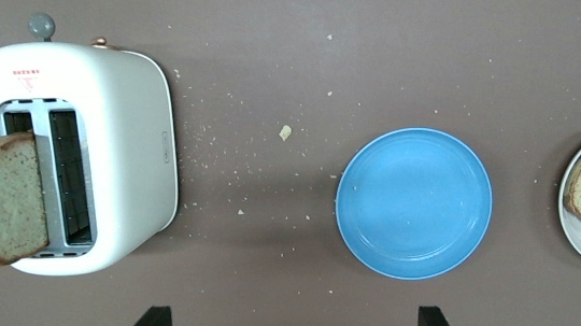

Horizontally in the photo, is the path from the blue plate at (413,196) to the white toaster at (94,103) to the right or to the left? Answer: left
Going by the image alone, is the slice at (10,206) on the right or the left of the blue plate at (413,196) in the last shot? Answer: left
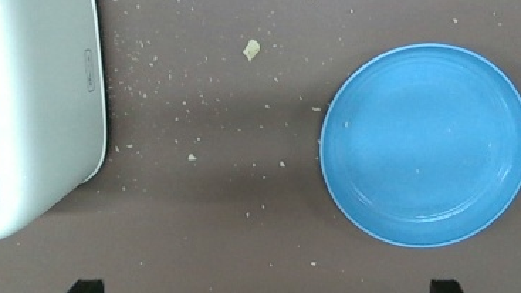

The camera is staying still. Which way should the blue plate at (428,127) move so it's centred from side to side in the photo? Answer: left
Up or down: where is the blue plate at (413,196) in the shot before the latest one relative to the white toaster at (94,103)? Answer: down
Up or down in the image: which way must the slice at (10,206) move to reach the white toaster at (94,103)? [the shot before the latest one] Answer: up
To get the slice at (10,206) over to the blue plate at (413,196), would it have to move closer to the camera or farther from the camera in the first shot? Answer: farther
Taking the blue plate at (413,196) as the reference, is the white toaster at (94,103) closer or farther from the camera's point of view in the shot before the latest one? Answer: closer
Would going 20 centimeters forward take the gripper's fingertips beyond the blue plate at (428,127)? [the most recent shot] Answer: no
